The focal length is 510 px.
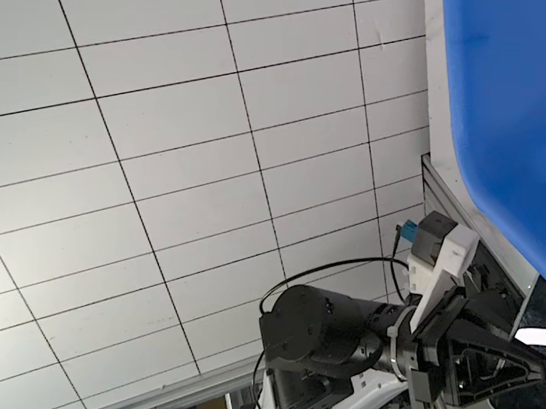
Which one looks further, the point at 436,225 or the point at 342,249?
the point at 342,249

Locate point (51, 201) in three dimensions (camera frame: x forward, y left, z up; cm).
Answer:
(78.8, 27.0, 1.0)

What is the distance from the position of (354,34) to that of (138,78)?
28.4 centimetres

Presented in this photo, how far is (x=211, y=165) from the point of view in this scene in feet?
2.57

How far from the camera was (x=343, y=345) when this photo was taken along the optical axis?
404 millimetres

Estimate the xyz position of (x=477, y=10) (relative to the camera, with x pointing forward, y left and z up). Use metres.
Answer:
(0.275, -0.118, 0.108)

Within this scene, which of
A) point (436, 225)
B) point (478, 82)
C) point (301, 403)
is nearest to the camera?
point (478, 82)

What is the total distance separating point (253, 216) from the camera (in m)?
0.83

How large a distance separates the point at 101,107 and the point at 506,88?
0.56 meters

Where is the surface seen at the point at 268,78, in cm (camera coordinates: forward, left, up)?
(73.2, 0.2, 16.6)

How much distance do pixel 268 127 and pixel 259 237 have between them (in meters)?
0.18

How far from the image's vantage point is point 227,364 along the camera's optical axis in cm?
96.4

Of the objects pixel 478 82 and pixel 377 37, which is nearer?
pixel 478 82

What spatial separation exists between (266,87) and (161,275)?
315 mm

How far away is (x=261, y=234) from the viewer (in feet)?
2.80

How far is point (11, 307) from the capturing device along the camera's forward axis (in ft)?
2.82

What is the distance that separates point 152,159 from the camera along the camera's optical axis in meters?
0.77

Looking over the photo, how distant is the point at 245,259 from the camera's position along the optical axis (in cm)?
86.9

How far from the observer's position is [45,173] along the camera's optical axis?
2.522 ft

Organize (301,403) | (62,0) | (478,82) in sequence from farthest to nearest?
1. (62,0)
2. (301,403)
3. (478,82)

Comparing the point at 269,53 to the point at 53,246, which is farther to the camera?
the point at 53,246

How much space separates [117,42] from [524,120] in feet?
1.77

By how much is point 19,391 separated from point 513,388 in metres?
0.78
